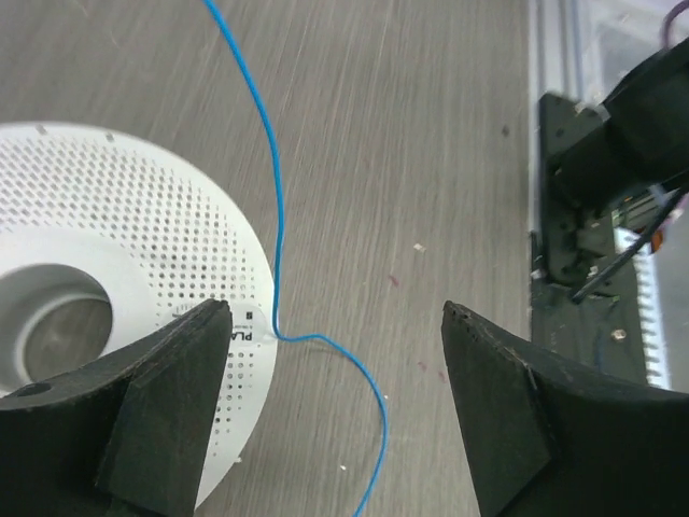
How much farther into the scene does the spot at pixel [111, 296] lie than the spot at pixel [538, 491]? 10.7 cm.
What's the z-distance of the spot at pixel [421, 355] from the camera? 28.7 cm.
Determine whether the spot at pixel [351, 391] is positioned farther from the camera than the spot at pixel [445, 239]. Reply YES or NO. NO.
